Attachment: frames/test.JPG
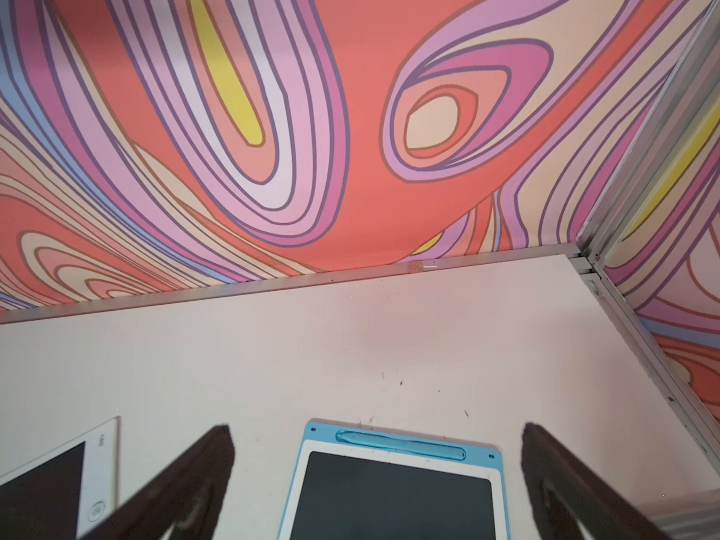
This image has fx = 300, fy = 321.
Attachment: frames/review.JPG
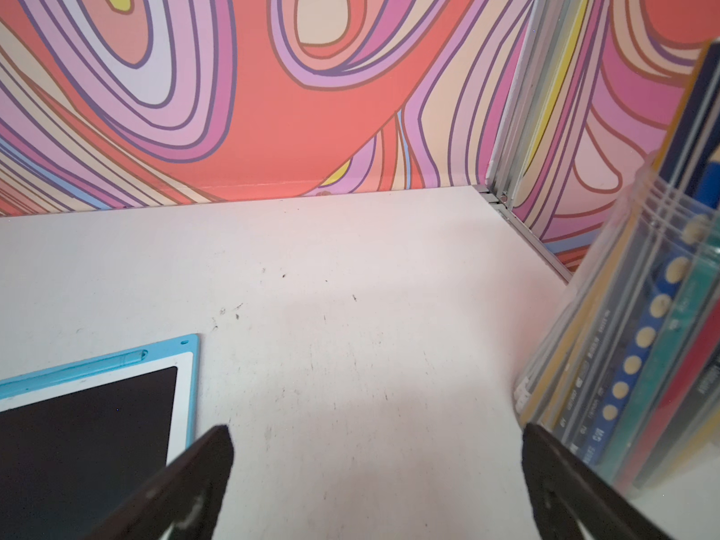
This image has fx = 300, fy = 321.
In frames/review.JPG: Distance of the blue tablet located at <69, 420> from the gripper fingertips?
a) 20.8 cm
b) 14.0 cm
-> a)
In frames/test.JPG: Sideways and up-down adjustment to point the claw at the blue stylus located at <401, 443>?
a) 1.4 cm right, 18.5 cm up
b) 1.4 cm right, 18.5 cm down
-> b)
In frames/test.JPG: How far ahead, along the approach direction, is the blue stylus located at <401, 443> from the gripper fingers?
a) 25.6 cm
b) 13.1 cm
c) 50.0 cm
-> b)
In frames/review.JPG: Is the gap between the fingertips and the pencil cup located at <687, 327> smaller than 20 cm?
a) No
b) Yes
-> b)
